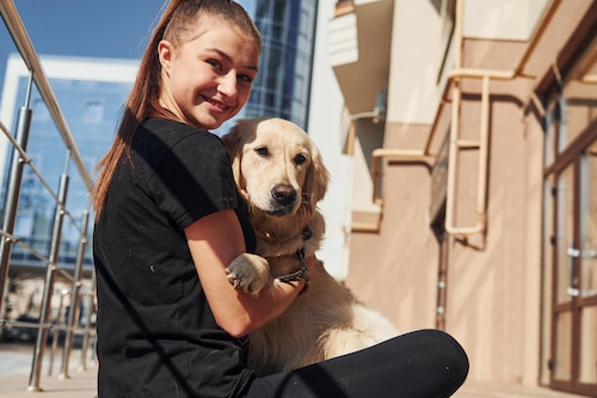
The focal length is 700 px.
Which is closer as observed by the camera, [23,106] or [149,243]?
[149,243]

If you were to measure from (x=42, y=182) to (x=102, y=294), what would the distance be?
2137mm

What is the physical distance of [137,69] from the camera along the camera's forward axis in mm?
1706

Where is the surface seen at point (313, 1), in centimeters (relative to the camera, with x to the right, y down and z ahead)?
(80, -1046, 3759)

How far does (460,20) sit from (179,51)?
236 inches

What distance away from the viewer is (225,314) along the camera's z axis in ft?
4.55

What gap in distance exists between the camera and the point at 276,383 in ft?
4.71

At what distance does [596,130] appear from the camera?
513 cm

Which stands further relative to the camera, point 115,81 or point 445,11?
point 115,81

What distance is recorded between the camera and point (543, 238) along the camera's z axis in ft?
21.0

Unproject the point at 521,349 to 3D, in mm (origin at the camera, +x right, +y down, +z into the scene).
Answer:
(2061, 1392, 6425)

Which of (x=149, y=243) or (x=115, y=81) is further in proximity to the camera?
(x=115, y=81)

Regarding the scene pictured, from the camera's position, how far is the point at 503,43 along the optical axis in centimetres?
715

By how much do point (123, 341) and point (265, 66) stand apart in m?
34.7

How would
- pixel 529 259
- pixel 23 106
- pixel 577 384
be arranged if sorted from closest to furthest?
1. pixel 23 106
2. pixel 577 384
3. pixel 529 259

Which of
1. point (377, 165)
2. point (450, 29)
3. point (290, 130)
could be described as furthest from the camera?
point (377, 165)

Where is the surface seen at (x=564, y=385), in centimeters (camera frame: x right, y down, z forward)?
(211, 148, 550)

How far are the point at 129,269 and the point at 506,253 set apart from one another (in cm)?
577

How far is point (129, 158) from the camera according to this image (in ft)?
4.71

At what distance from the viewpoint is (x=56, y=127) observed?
154 inches

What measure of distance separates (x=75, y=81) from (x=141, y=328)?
42.6 metres

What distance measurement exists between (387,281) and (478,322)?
4.85 m

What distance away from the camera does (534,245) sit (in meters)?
6.47
